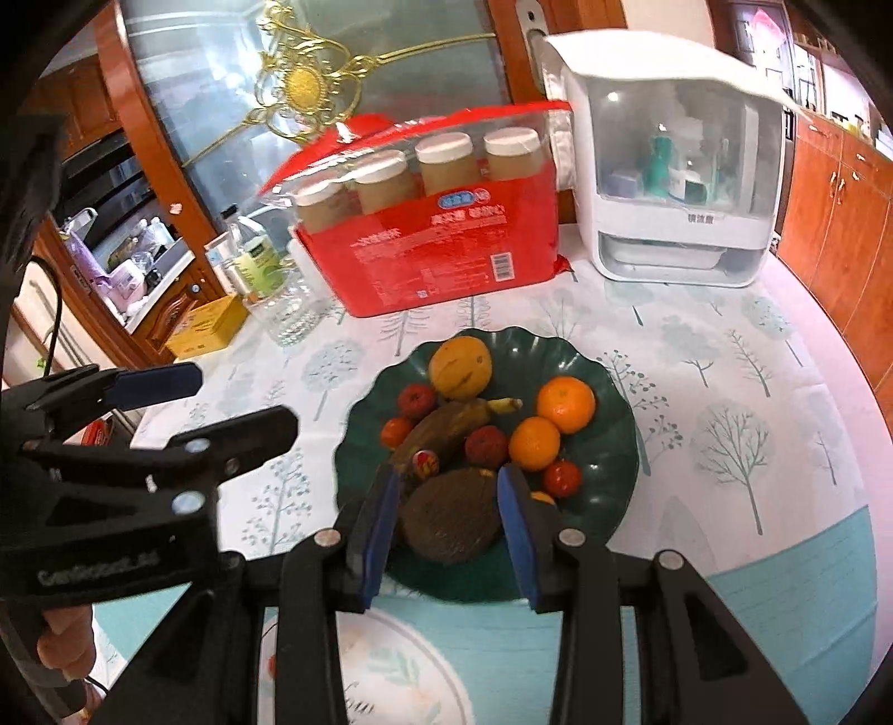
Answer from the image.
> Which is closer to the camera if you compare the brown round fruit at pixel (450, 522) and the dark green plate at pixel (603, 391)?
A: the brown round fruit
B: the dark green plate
A: the brown round fruit
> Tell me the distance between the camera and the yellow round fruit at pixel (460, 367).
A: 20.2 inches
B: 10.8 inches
B: 10.8 inches
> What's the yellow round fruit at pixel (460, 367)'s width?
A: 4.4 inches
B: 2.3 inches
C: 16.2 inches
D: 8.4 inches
B: 2.3 inches
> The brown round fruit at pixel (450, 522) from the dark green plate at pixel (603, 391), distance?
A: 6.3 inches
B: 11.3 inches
A: 6.3 inches
